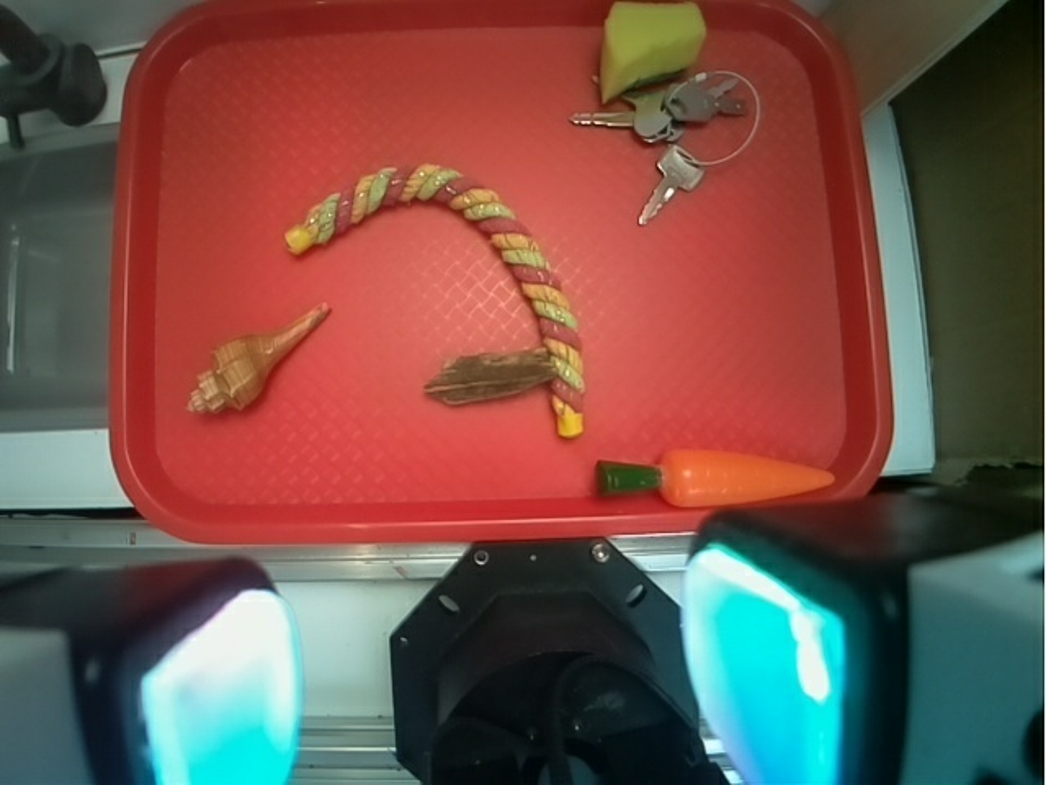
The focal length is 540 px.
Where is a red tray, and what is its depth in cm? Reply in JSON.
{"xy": [165, 475], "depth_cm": 27.6}
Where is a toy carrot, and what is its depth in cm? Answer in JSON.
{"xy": [719, 478], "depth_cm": 26.8}
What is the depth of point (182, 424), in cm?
27.9
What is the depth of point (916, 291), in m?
0.302
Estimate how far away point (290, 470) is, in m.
0.279
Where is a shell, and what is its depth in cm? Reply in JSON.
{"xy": [250, 368], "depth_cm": 25.9}
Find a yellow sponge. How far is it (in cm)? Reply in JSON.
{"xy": [652, 43], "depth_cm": 26.6}
